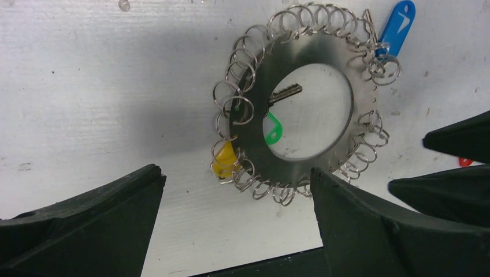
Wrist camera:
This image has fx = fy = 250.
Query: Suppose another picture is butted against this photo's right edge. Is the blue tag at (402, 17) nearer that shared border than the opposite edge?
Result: yes
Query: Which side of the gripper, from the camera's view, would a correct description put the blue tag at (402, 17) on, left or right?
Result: right
